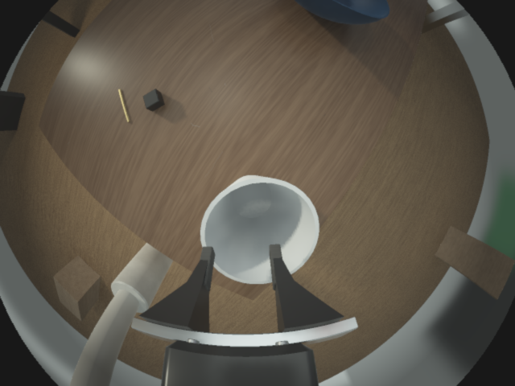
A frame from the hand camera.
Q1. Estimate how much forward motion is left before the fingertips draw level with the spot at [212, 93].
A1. 0.164 m or so.

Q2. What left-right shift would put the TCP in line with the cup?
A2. It's 0.015 m to the right.

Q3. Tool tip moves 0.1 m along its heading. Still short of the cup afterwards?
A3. no

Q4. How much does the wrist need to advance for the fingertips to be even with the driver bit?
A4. The driver bit is 0.155 m ahead.

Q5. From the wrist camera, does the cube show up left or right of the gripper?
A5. Left!

